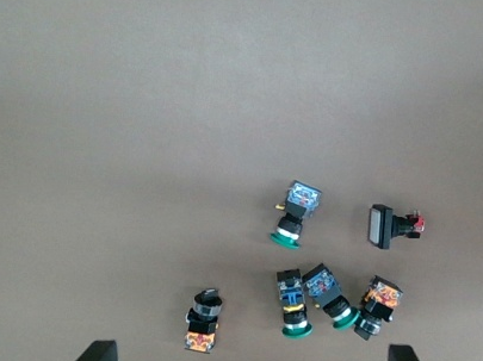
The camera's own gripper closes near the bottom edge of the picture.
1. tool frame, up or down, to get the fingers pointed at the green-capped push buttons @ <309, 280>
down
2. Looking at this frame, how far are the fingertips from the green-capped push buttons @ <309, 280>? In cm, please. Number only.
40.6
